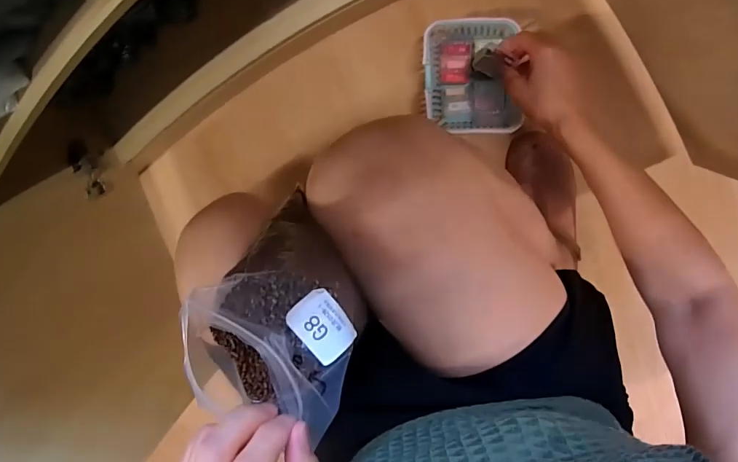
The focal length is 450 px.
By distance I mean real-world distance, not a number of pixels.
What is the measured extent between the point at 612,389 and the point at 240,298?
1.238 feet

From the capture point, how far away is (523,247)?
13.38 inches

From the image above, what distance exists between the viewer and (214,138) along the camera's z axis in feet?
2.450

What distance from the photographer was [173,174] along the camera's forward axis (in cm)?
78.7

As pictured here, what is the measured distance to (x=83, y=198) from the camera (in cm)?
57.4

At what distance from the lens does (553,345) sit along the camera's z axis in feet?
1.124

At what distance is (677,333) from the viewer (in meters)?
0.276

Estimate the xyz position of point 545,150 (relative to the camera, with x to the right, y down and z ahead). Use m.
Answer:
(0.244, -0.118, 0.592)

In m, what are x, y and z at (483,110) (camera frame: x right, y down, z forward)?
(0.154, -0.172, 0.599)

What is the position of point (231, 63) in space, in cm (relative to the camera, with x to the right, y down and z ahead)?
(-21.0, -24.5, 60.6)

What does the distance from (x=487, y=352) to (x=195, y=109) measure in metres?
0.553

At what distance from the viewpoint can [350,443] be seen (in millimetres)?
398

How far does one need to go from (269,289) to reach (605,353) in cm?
34.4

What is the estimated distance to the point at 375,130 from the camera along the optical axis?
300mm

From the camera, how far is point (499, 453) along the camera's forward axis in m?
0.229
